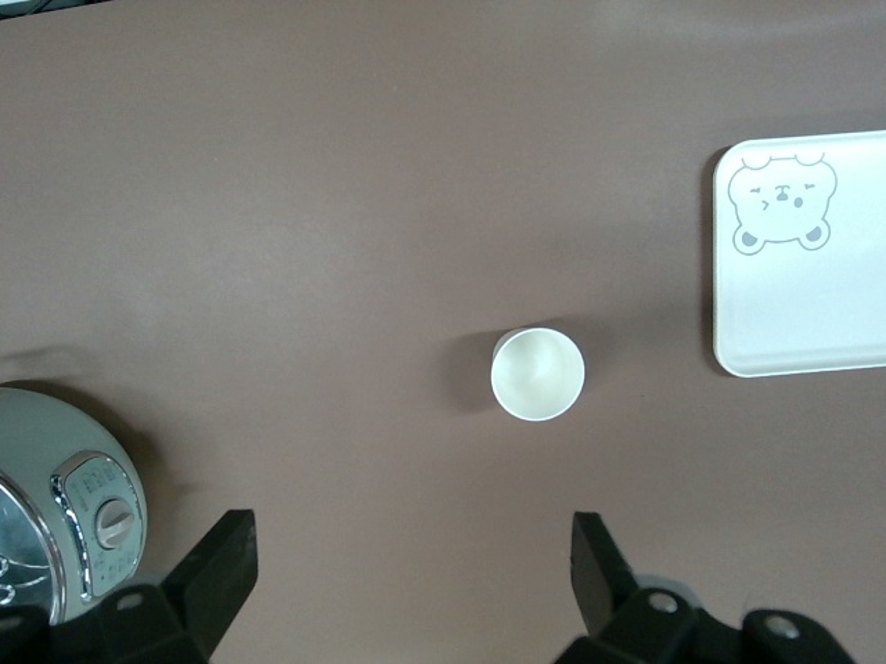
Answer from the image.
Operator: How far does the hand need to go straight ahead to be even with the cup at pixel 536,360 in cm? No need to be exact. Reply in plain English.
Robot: 36 centimetres more.
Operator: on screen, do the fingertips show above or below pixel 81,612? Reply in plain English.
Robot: The fingertips appear above pixel 81,612 in the picture.
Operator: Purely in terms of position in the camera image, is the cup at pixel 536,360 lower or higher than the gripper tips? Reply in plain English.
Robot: In the camera image, the cup at pixel 536,360 appears higher than the gripper tips.
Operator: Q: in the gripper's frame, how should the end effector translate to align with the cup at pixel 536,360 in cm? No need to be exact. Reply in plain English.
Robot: The move is 10 centimetres to the right and 1 centimetre up.
